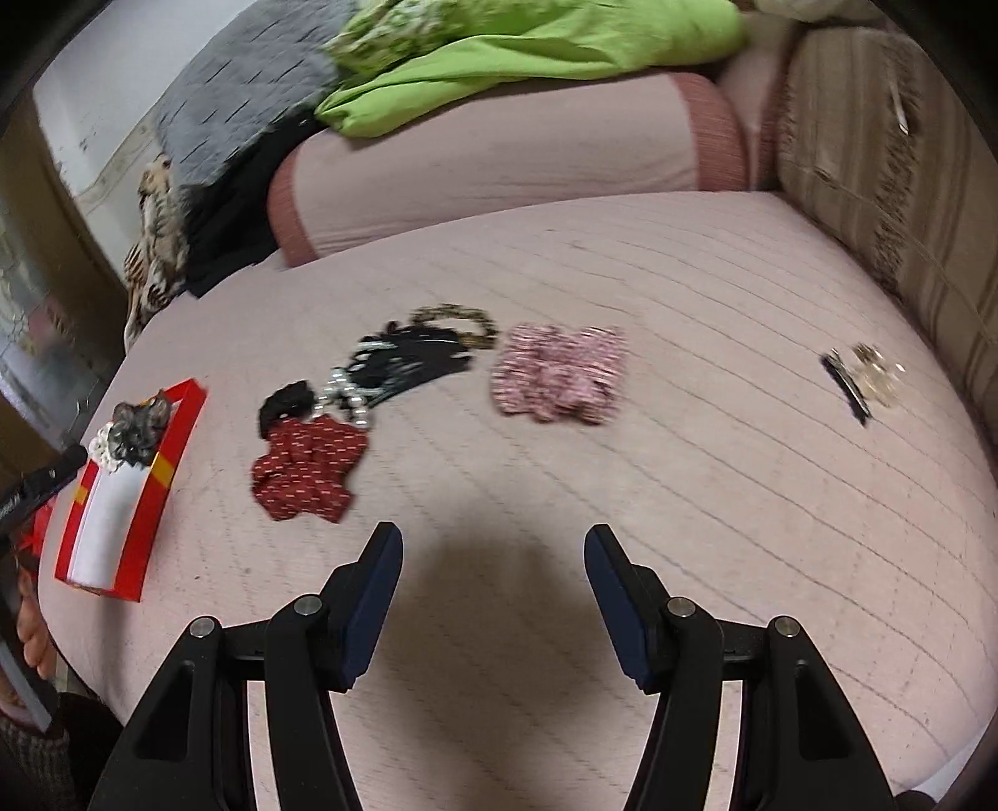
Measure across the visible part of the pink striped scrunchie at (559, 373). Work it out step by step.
Physical size ≈ 8.2 cm
Edge pixels: (491, 370), (621, 378)
Apparent size = sqrt((621 - 491)^2 + (378 - 370)^2) = 130 px
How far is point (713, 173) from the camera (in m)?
0.401
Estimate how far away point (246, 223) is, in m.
0.552
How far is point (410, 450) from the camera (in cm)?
25.0
